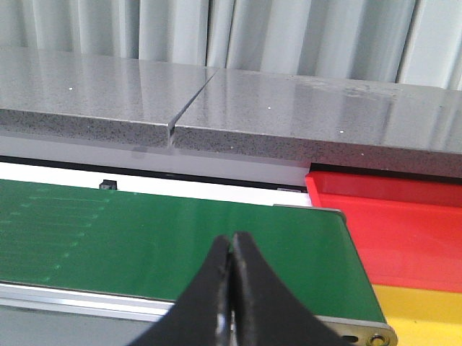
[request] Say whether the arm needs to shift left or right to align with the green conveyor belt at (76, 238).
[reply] left
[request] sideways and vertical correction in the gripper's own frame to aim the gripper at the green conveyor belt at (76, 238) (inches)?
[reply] left by 5 in, down by 4 in
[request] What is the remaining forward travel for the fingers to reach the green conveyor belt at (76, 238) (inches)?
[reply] 7 in
